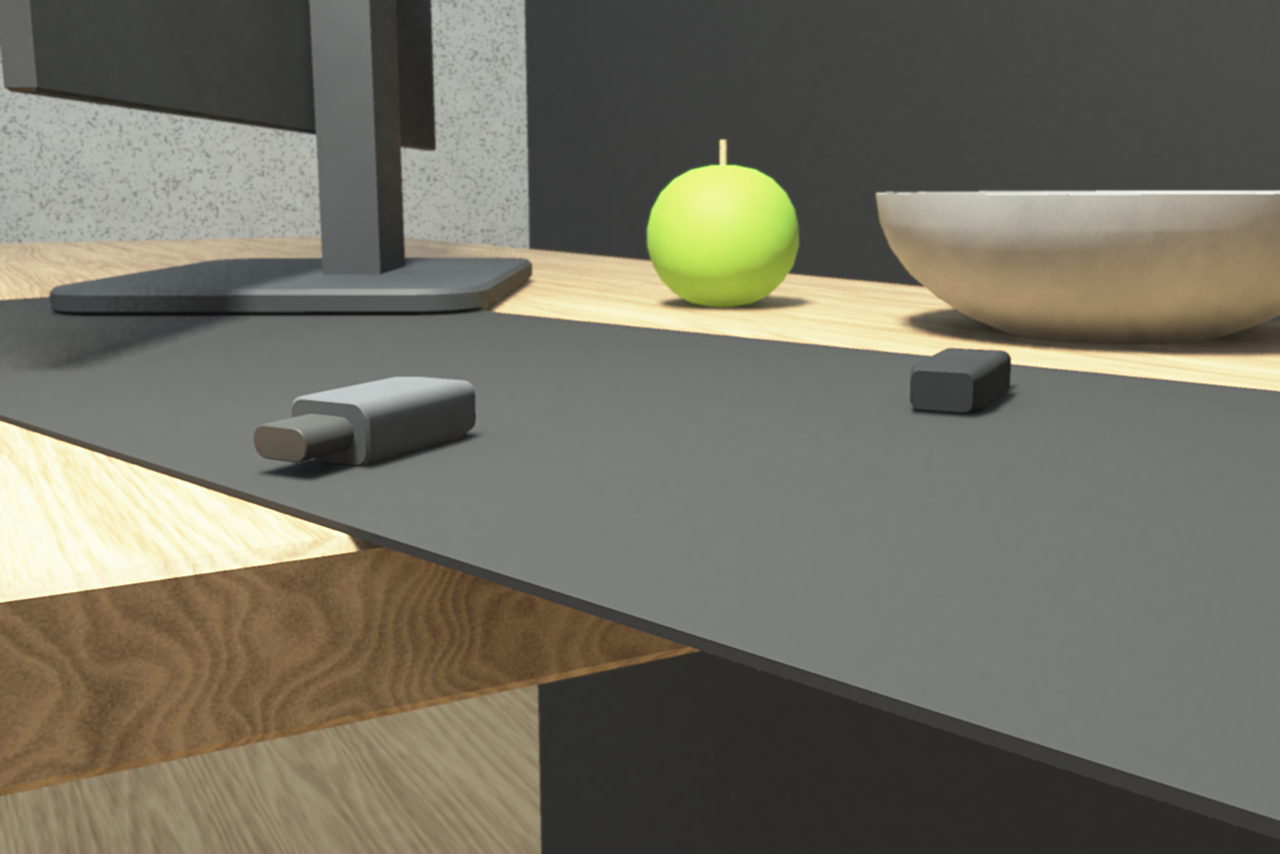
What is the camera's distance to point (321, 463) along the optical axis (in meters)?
0.226

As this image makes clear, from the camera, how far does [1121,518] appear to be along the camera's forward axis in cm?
18.7

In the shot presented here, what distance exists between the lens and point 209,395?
0.987 feet

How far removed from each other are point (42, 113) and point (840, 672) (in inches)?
101.62

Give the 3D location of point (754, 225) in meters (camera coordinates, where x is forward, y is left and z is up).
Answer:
(0.498, -0.044, 0.077)

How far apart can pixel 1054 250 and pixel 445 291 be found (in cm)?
22.3

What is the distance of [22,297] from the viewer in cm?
59.0

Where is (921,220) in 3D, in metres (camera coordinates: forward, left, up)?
(0.399, -0.087, 0.064)

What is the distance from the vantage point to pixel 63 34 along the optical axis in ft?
1.063

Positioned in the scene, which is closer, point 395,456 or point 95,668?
point 95,668

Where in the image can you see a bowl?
[1095, 260]

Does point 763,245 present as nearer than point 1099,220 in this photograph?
No

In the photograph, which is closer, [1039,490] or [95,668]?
[95,668]

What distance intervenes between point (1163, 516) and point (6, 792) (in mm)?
163

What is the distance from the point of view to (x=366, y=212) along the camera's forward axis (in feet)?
1.827

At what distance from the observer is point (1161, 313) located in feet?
1.238

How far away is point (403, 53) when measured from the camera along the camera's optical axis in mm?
741

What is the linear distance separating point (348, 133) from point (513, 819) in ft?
4.340
